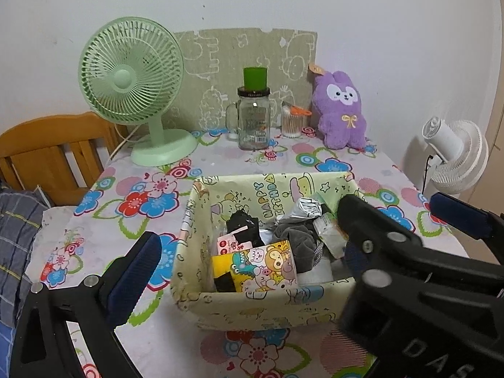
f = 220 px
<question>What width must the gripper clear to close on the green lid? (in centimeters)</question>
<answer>Looks like 4.9 centimetres.</answer>
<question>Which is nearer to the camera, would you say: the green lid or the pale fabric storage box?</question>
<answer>The nearer one is the pale fabric storage box.</answer>
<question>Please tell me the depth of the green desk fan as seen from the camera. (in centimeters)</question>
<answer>The depth is 31.6 centimetres.</answer>
